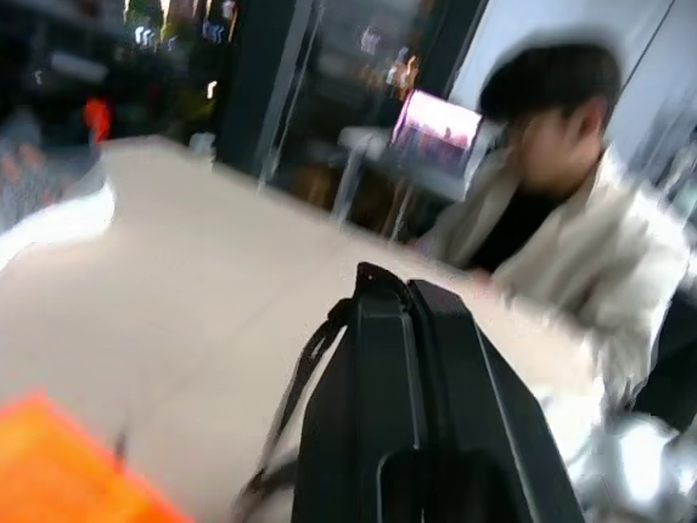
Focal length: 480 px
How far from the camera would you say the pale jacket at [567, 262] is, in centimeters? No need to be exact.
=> Maybe 87 centimeters.
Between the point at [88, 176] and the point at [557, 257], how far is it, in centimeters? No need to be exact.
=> Roughly 76 centimeters.
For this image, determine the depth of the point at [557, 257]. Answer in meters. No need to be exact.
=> Estimated at 0.87 meters.
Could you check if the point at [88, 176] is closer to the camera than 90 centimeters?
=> yep
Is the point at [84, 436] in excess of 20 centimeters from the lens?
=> yep
